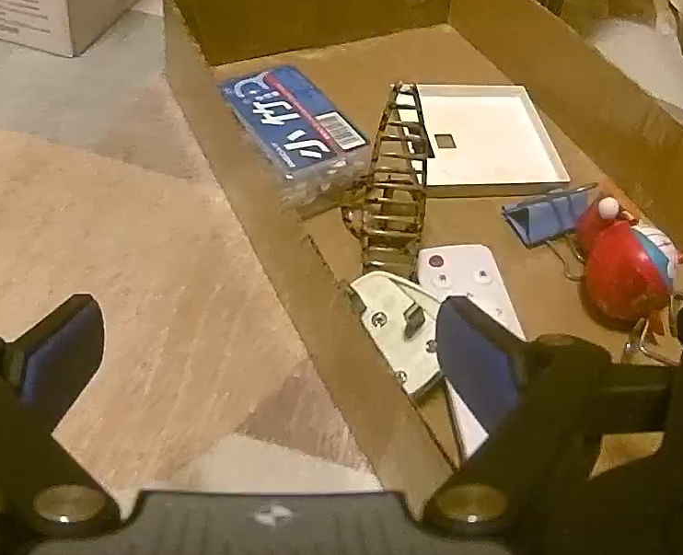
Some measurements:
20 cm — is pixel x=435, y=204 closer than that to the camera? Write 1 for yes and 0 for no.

0

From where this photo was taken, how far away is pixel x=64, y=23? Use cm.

The estimated depth of pixel x=64, y=23 from the camera is 37.3 cm.

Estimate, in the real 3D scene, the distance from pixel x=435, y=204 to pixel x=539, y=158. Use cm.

The vector from pixel x=435, y=204 to pixel x=539, y=158 has a length of 7.6 cm.

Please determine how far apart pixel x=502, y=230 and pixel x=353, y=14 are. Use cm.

Between pixel x=502, y=230 and pixel x=353, y=14, the distance is 18.0 cm.

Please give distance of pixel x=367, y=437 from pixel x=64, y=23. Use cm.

Straight-line distance, pixel x=367, y=437 to pixel x=64, y=23: 30.2 cm.

